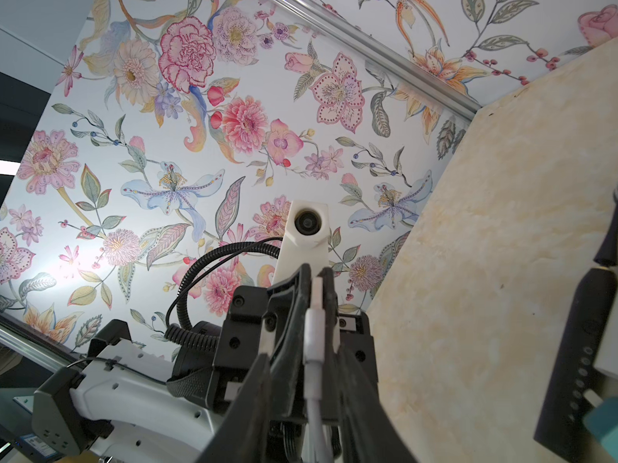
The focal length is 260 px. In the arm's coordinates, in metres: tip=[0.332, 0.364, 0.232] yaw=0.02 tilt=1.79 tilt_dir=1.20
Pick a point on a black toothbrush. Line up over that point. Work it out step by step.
Black toothbrush: at (584, 333)
Going straight down, the gripper lands at: (306, 370)
Error right in the image ≈ 0.082 m
Error up in the image ≈ 0.098 m
Image right, in the arm's axes = (cos(yaw), sin(yaw)) = (cos(0.02), sin(0.02)) = (1.000, 0.020)
Image up, in the arm's axes = (-sin(yaw), cos(yaw)) = (-0.020, 1.000)
Move = error right × image right + error up × image up = 0.082 × (1.000, 0.020) + 0.098 × (-0.020, 1.000) = (0.080, 0.100) m
Goal = tip + move = (0.332, 0.364) + (0.080, 0.100) = (0.412, 0.464) m
Length of the move = √(0.080² + 0.100²) = 0.128 m
Lined up to begin with (within 0.02 m)? 0.128 ≥ 0.02, so no
